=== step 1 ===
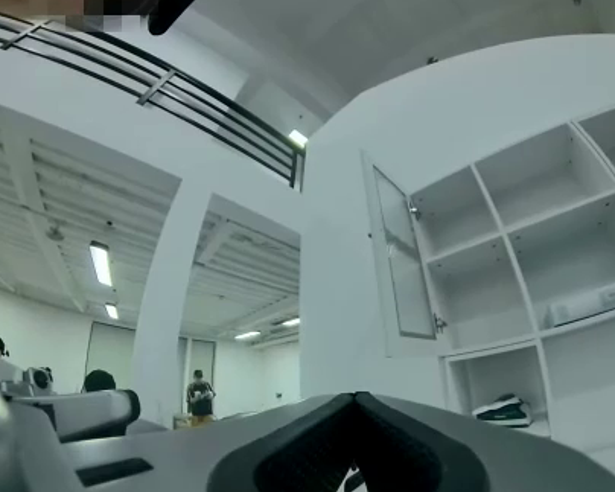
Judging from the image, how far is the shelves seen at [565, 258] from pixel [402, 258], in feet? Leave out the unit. 2.1
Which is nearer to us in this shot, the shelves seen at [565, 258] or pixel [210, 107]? shelves seen at [565, 258]
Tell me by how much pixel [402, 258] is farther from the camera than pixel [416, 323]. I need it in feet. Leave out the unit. 0.3
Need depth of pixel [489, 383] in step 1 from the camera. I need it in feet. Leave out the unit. 1.8
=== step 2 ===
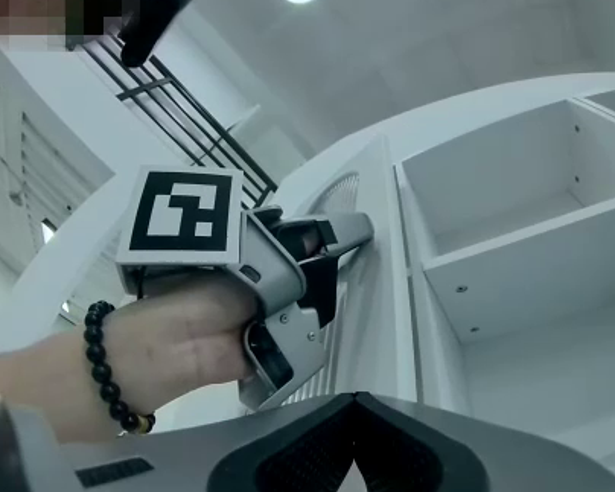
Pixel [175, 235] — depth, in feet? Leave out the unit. 0.4
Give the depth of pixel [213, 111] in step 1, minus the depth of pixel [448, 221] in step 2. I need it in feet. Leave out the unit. 5.2
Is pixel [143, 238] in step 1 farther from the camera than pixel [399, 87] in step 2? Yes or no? No
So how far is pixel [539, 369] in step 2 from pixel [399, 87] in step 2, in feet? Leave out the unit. 15.7
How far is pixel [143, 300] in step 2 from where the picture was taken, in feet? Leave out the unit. 0.4
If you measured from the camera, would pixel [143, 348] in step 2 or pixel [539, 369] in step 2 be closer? pixel [143, 348] in step 2
